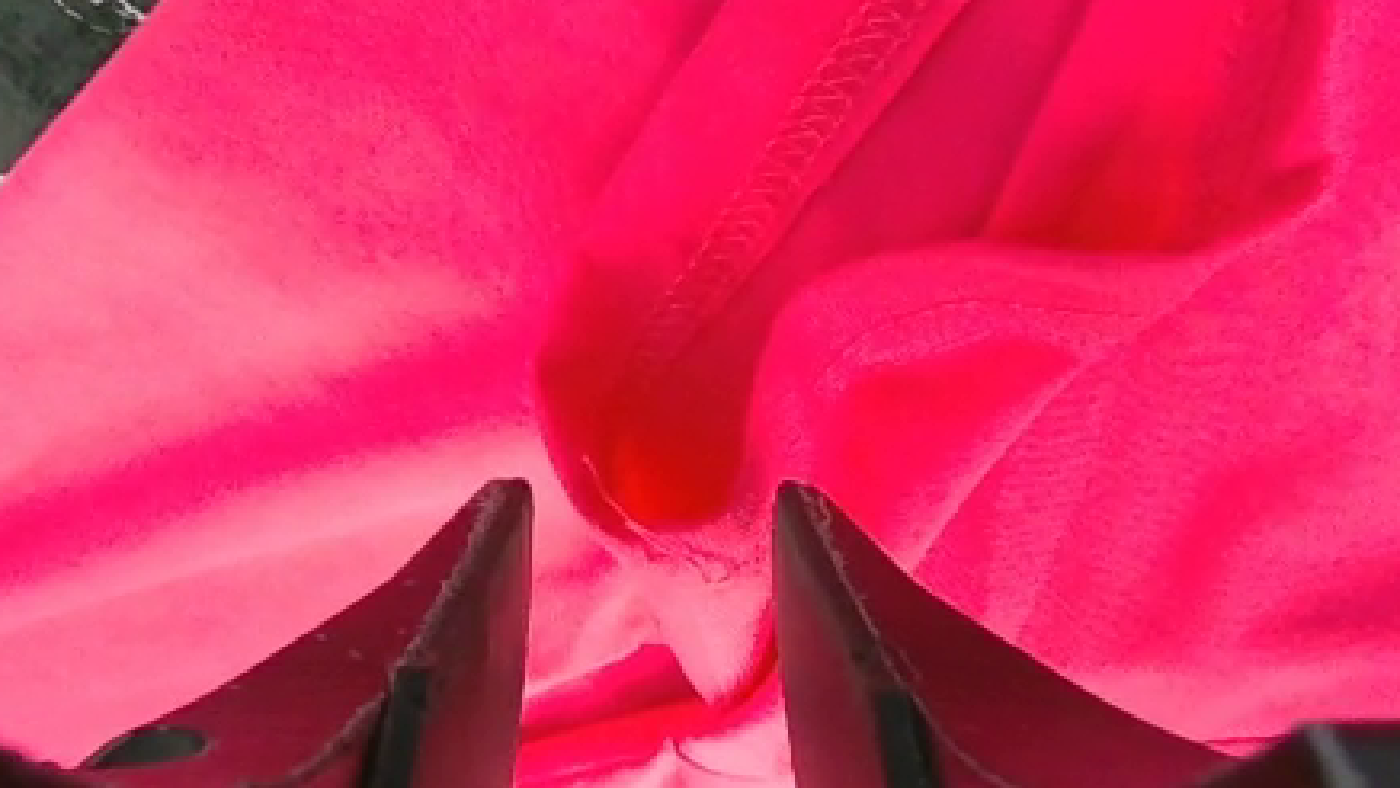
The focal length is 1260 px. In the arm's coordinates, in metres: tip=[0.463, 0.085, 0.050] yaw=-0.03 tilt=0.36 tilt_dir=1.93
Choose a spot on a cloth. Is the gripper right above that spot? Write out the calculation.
Cloth: at (1010, 59)
Spot straight below the gripper: (673, 413)
Offset right in the image: about 0.039 m
Offset up in the image: about 0.048 m
Image right, in the arm's axes = (cos(yaw), sin(yaw)) = (cos(-0.03), sin(-0.03)) = (1.000, -0.030)
Image up, in the arm's axes = (-sin(yaw), cos(yaw)) = (0.030, 1.000)
Move = offset right * image right + offset up * image up = 0.039 * (1.000, -0.030) + 0.048 * (0.030, 1.000) = (0.040, 0.047) m
New position = tip + move = (0.463, 0.085) + (0.040, 0.047) = (0.503, 0.132) m
Length of the move = sqrt(0.040^2 + 0.047^2) = 0.062 m
Lined up (within 0.02 m)? 0.062 >= 0.02, so no
